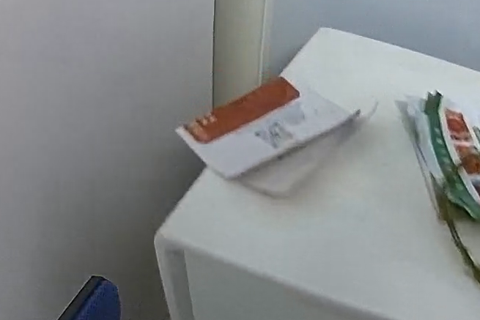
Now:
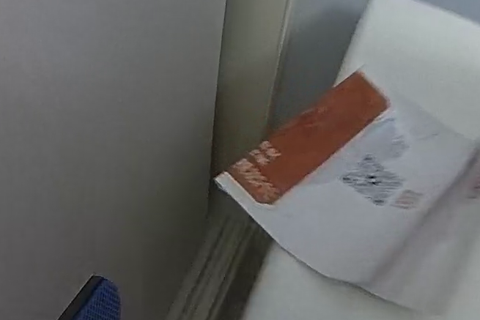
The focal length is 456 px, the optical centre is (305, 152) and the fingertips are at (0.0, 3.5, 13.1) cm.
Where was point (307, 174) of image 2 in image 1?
[232, 130]
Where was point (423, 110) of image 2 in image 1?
[325, 99]
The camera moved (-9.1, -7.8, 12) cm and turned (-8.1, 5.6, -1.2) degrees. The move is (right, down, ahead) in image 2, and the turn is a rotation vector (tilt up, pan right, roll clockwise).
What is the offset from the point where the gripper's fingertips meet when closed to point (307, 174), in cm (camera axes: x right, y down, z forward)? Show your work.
Same point in image 1: (232, 130)
Lens distortion: small
Corrected for the turn = (232, 130) rotated by (8.1, -5.6, 1.2) degrees = (185, 61)
Disparity in x = 185 - 307 = -122 px
Pixels from centre = 185 - 305 = -120 px
Depth = (focal length * move right - pixels from centre * move ahead) / disparity = (456 * (-9.1) - (-120) * 12) / (-122) = (-4149.6 - (-1440)) / (-122) = -2709.6 / (-122) = 22.2 cm
Right of the camera = (x - centre x) * depth / focal length = (307 - 305) * 22.2 / 456 = 0.1 cm
Down from the camera = (y - centre y) * depth / focal length = (174 - 152) * 22.2 / 456 = 1.1 cm
Offset = (right, down, depth) - fingertips = (0.1, 1.1, 22.2) - (0.0, 3.5, 13.1) = (0.1, -2.4, 9.1) cm
Between the fingers? no
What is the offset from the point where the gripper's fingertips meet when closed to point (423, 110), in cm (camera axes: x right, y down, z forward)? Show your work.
Same point in image 1: (325, 99)
Lens distortion: small
Corrected for the turn = (325, 99) rotated by (8.1, -5.6, 1.2) degrees = (282, 32)
Disparity in x = 282 - 423 = -141 px
Pixels from centre = 282 - 305 = -23 px
Depth = (focal length * move right - pixels from centre * move ahead) / disparity = (456 * (-9.1) - (-23) * 12) / (-141) = (-4149.6 - (-276)) / (-141) = -3873.6 / (-141) = 27.5 cm
Right of the camera: about 7.3 cm
Down from the camera: about -2.6 cm
Offset = (right, down, depth) - fingertips = (7.3, -2.6, 27.5) - (0.0, 3.5, 13.1) = (7.3, -6.1, 14.4) cm
Between the fingers? no
